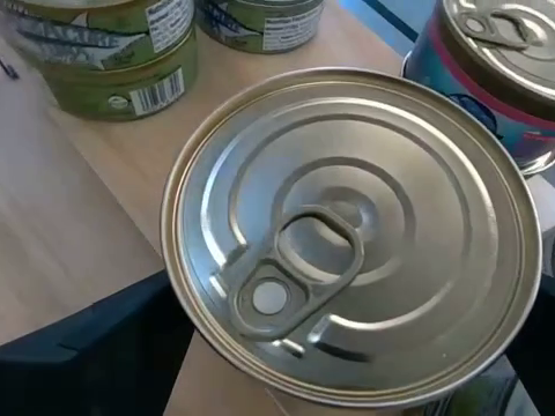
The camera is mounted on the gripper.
If the robot picked up the dull silver lid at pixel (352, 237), would it need to carry it left or right to reach the labelled tin at pixel (125, 94)? Answer in JSON.
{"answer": "left"}
depth check: moving the dull silver lid to the labelled tin at pixel (125, 94), does it go closer to the camera or farther from it? Answer in JSON.
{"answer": "farther"}
For reaching the dull silver lid, does the labelled tin at pixel (125, 94) go up or down in the picture? Answer in JSON.
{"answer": "down"}
